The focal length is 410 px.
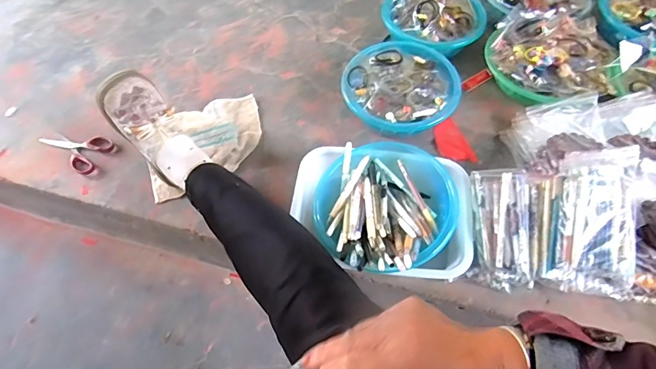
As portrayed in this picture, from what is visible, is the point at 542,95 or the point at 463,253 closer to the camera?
the point at 463,253

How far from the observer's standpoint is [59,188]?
766mm

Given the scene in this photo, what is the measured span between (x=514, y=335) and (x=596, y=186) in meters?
0.396

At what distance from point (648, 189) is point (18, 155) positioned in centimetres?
116.2

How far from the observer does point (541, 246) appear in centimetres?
61.1

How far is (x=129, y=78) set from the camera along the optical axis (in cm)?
60.9

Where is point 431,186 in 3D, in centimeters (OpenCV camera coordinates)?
(17.2, 0.4, 68.8)

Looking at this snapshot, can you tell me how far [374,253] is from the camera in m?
0.604

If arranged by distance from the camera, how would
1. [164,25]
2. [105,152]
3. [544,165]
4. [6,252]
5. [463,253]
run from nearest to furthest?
[463,253] < [544,165] < [105,152] < [6,252] < [164,25]

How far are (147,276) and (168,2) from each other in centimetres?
67.9

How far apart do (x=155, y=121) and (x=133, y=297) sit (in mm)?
411

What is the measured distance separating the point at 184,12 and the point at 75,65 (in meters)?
0.285

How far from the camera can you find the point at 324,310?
50.0cm

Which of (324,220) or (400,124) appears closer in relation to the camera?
(324,220)

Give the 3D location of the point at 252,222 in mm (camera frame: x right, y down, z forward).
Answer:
(-108, 54, 588)

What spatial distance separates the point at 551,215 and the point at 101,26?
1054 mm

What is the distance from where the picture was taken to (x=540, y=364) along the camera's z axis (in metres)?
0.283

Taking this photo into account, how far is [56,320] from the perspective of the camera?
81.3 centimetres

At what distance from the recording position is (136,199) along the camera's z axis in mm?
759

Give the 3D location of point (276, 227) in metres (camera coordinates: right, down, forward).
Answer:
(-0.074, 0.061, 0.589)

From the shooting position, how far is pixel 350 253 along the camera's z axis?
61.3 cm

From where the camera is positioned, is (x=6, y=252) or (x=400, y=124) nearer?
(x=400, y=124)

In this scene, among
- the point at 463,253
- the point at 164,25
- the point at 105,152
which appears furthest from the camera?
the point at 164,25
